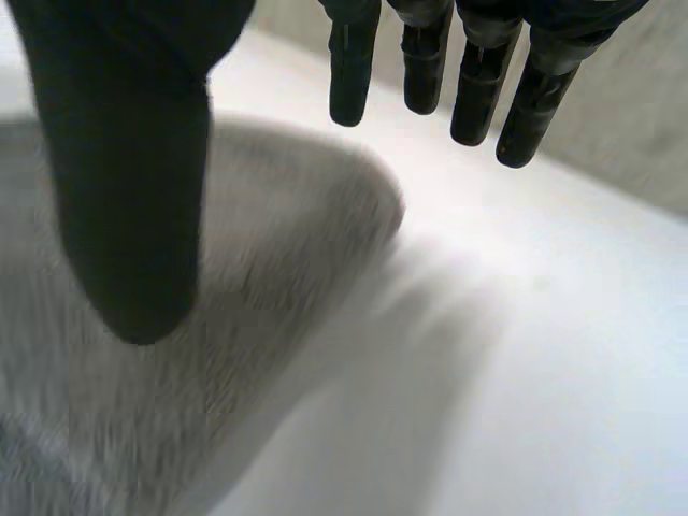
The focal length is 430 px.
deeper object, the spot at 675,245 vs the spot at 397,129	spot at 397,129
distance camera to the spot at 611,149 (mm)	531
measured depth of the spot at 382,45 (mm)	677
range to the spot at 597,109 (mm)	526
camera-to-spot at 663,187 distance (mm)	510
